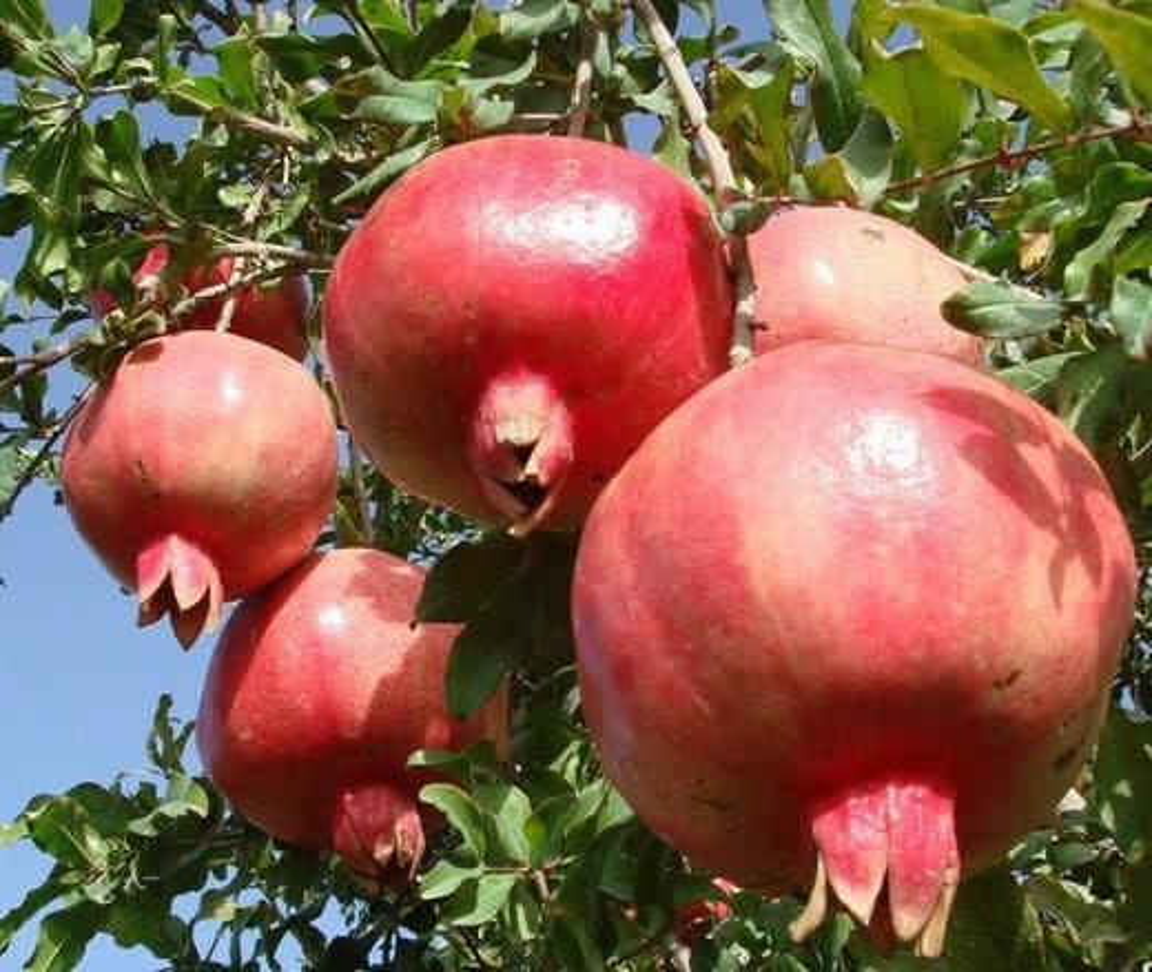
Q1. How far away from the viewer does the large pomegranate at 854,625 sit?
A1. 0.455 meters

Q2. How far apart are point 727,233 and the large pomegranate at 854,625 in real space, point to point?
A2. 0.142 meters

Q3. How far do you reckon point 882,390 is from point 422,368?
A3. 0.109 meters

Q4. What's the distance from my viewpoint to point 446,364?
A4. 0.545 meters

